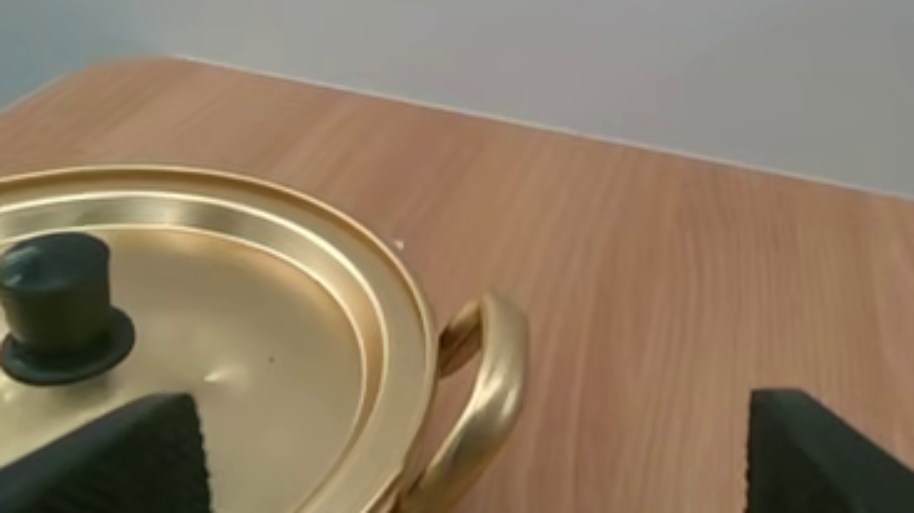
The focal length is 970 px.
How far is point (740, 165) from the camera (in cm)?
49.9
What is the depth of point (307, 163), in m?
0.452
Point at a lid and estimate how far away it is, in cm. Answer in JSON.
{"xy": [260, 302], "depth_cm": 24.5}
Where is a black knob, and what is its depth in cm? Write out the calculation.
Position in the image: (68, 337)
Endpoints: (54, 235), (71, 381)
Size in the image = sqrt((71 - 54)**2 + (381 - 235)**2) = 147 px
Physical size ~ 3.3 cm
Depth = focal length * physical size / size in the image = 970 * 3.3 / 147 = 21.8 cm
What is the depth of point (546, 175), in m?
0.464
